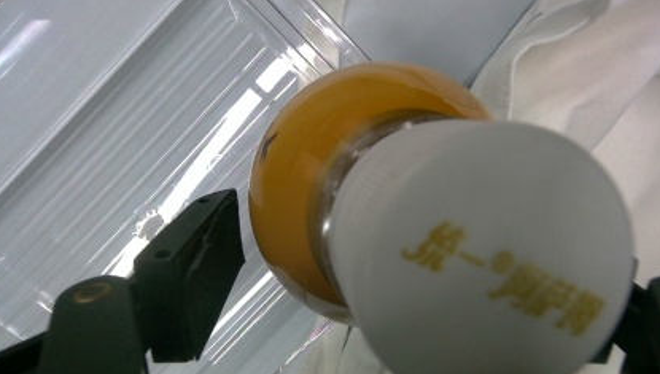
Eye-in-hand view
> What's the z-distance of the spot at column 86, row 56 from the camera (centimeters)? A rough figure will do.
Roughly 18 cm.
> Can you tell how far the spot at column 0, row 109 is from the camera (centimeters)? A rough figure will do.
18 cm from the camera.
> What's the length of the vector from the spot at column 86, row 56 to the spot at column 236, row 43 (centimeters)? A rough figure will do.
I'd say 8 cm.
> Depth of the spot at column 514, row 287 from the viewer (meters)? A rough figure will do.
Its depth is about 0.05 m.
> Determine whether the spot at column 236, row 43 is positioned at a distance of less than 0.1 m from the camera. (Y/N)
N
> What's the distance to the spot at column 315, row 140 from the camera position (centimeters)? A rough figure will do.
Looks like 8 cm.
